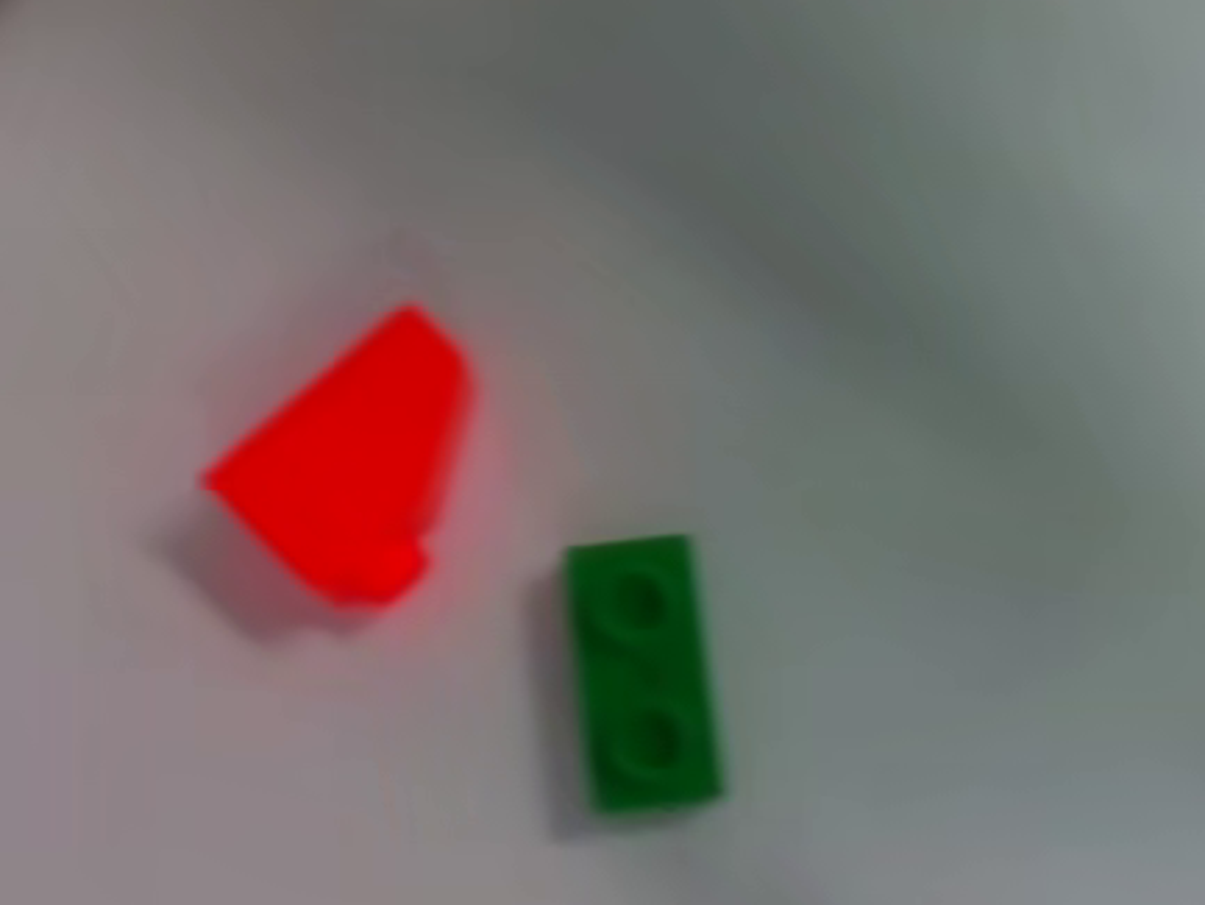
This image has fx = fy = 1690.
**Question:** Whats the length of the green block at column 641, row 675
A rough figure will do.
**Answer:** The real-world length of the green block at column 641, row 675 comes to approximately 0.03m.

**Question:** camera to the green block at column 641, row 675 distance pls
A rough figure will do.
**Answer:** From the lens, the green block at column 641, row 675 is about 0.20m away.

